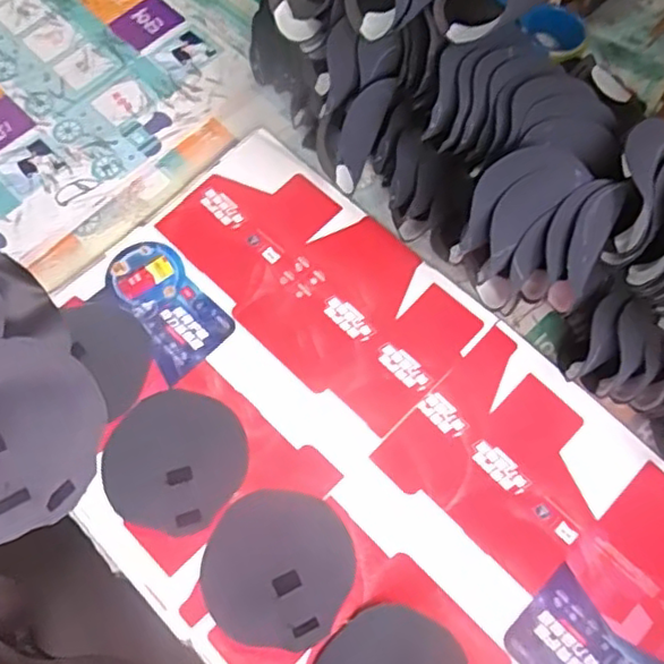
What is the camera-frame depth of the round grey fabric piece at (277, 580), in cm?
66.3
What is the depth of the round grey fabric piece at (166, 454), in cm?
70.9
